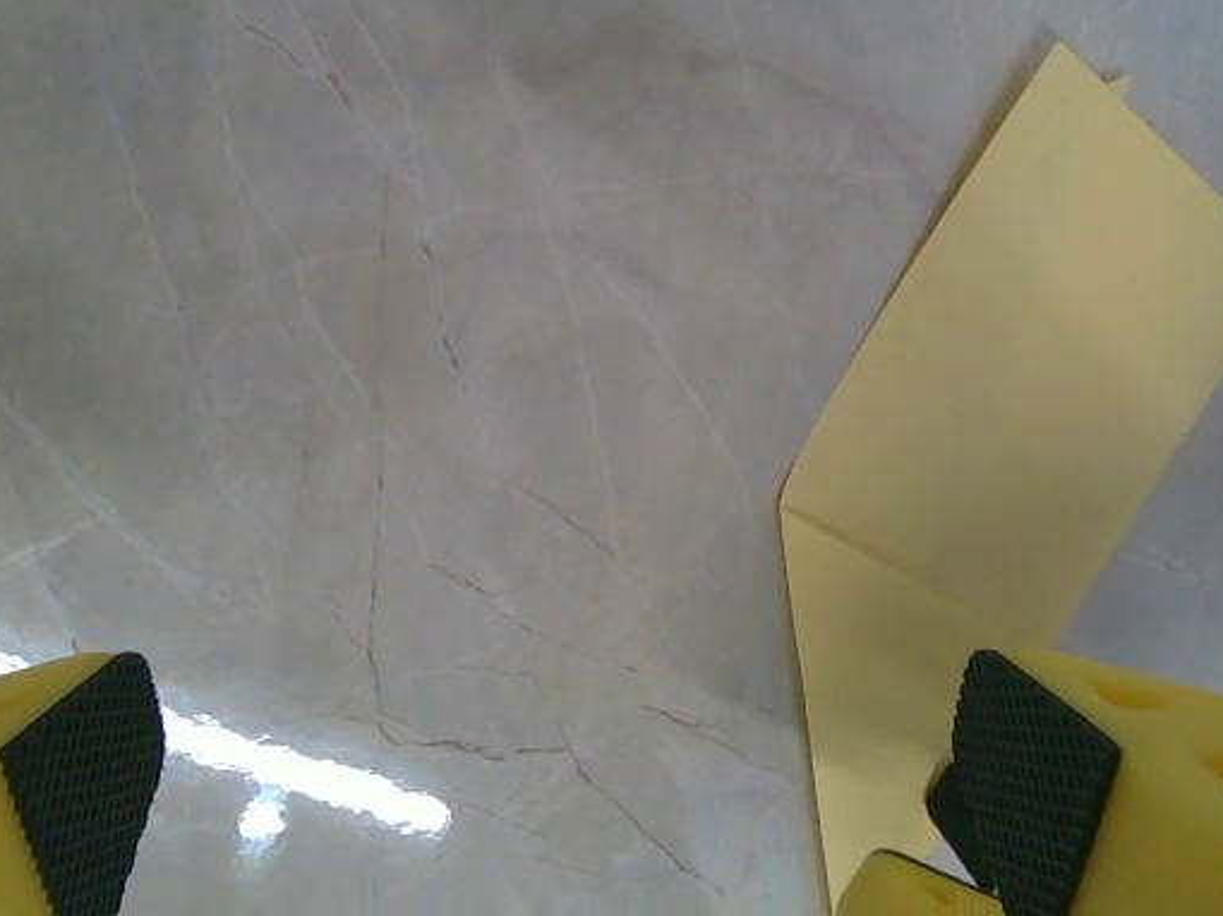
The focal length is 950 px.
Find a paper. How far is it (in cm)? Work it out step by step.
Pixel: (1085, 291)
Edge pixels: (809, 732), (1171, 155)
Apparent span = sqrt((1171 - 809)^2 + (732 - 155)^2) = 681 px
Actual span ≈ 14.2 cm
Distance = focal length * actual span / apparent span = 950 * 14.2 / 681 = 19.8 cm
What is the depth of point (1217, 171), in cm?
20.5
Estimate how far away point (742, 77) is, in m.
0.145
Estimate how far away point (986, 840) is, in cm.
8.8
